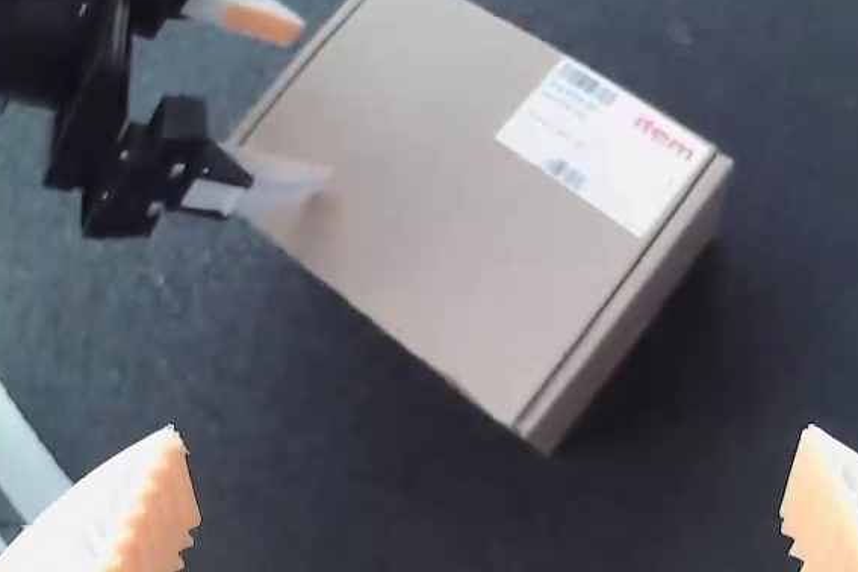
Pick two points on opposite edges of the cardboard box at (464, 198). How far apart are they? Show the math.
Actual size: about 12.7 cm
Edge pixels: (372, 320), (570, 59)
Apparent size = sqrt((570 - 372)^2 + (320 - 59)^2) = 328 px
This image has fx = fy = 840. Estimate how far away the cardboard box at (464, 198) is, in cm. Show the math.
Distance from the camera = focal length * actual size / apparent size = 840 * 12.7 / 328 = 32.5 cm
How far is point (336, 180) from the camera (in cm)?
32.2
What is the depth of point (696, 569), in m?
0.34
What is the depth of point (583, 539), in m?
0.36
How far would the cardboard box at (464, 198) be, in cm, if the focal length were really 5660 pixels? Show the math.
Distance from the camera = focal length * actual size / apparent size = 5660 * 12.7 / 328 = 219.2 cm
